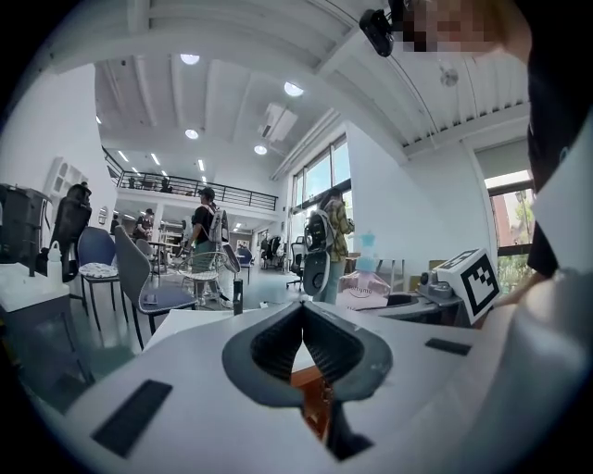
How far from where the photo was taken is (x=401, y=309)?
12.2 cm

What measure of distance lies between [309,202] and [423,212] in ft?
11.236

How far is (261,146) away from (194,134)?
2.563 m

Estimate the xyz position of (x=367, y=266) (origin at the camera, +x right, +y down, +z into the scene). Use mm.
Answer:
(89, 44, 170)

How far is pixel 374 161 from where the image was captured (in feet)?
7.928

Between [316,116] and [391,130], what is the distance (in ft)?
10.869

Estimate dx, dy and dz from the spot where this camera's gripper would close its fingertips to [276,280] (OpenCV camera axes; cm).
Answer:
(-59.8, 118.3, 333.9)

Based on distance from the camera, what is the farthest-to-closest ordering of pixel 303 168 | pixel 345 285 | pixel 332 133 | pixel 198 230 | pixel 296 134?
pixel 303 168, pixel 296 134, pixel 332 133, pixel 198 230, pixel 345 285

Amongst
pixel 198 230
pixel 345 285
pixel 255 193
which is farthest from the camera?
pixel 255 193

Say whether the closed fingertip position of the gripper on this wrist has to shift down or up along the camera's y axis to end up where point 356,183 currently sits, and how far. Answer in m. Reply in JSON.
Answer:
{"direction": "up", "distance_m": 1.118}

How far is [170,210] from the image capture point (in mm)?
4643

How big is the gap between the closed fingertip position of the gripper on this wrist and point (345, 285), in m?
0.091

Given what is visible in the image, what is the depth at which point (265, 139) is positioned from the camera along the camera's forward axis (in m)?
5.230

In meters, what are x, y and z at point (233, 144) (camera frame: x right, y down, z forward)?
(-3.126, -4.140, 5.581)

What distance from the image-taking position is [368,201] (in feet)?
8.316

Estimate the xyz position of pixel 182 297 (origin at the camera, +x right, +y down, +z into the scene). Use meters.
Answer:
(-0.754, 0.418, 0.695)

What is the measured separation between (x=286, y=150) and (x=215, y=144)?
3.323 meters

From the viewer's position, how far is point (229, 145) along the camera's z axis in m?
5.492

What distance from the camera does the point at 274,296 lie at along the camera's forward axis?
7.297 feet

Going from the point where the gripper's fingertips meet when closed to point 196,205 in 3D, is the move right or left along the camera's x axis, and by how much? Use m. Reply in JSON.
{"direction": "left", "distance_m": 4.037}

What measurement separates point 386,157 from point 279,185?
528.7 cm

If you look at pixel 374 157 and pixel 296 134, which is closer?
pixel 374 157

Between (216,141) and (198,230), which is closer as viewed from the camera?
(198,230)

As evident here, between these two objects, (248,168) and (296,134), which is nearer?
(296,134)

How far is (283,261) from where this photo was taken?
493.7 cm

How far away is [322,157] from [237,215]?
4113 millimetres

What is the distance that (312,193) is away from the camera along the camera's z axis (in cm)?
476.9
